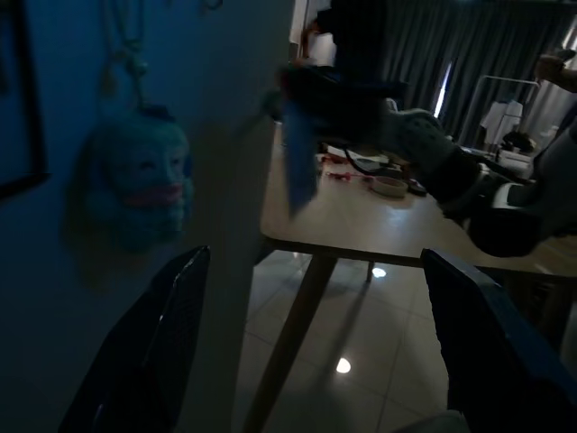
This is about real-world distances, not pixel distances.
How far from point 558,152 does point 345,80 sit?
202mm

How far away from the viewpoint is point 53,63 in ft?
0.633

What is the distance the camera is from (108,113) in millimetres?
235

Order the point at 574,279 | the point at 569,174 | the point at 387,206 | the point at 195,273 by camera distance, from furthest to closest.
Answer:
the point at 387,206 → the point at 574,279 → the point at 569,174 → the point at 195,273

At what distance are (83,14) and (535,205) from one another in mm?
385

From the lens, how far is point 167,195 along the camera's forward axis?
0.244 metres

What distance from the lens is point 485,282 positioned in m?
0.081

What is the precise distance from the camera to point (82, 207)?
23.6 centimetres

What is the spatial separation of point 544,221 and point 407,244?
0.948 feet

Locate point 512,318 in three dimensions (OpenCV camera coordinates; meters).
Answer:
(0.045, 0.021, 0.072)

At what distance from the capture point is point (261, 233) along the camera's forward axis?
551mm

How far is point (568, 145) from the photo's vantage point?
309 mm

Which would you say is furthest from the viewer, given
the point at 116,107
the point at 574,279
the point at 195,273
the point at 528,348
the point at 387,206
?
the point at 387,206

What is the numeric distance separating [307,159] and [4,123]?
0.185 m

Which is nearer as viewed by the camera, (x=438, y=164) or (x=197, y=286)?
(x=197, y=286)

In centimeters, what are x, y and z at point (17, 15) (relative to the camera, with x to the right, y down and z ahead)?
(-13.0, -9.7, 17.0)

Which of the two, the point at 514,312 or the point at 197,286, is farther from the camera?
the point at 197,286

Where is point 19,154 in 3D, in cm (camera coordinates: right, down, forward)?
(-14.3, -3.3, 18.7)

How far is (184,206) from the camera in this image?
0.902 ft

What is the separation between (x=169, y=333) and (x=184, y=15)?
275 mm

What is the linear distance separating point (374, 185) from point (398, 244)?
0.289 metres

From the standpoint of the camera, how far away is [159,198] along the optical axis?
23.9 cm

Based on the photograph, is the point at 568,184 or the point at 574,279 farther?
the point at 574,279
